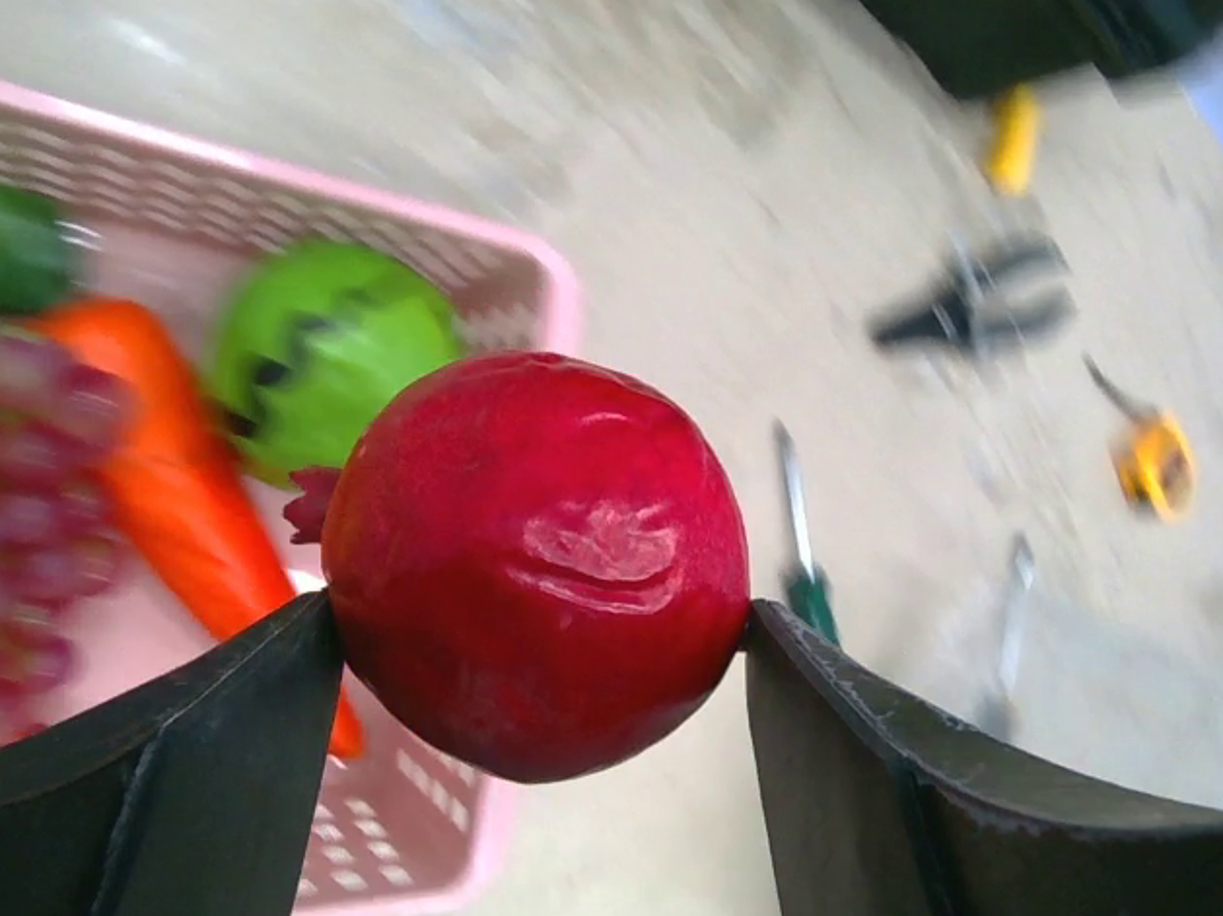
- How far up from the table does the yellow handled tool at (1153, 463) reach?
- 1.6 cm
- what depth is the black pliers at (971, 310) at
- 48.3 cm
